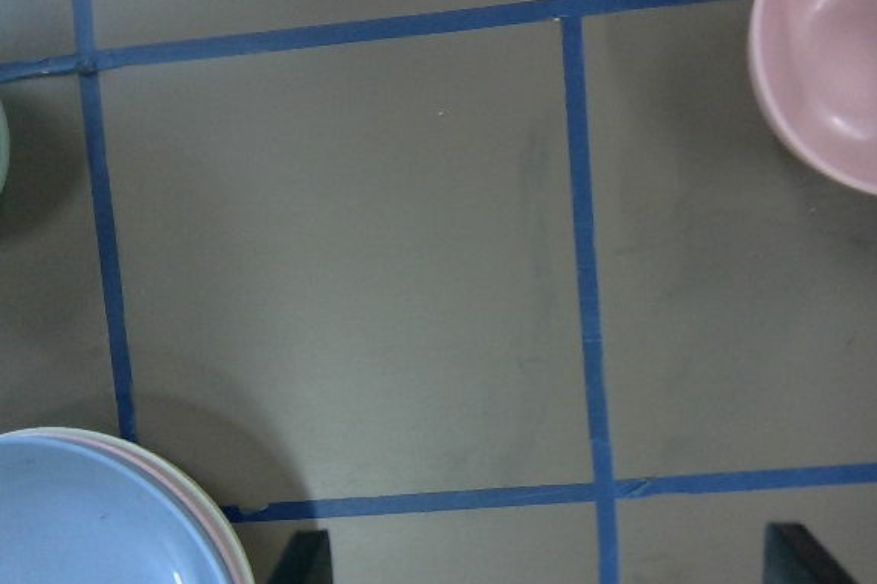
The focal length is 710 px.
the plate at (110, 569) L/R of the gripper:
left
the plate at (110, 569) camera depth (cm):
37.5
Image up/down needed from the tool axis for the plate at (110, 569):
down
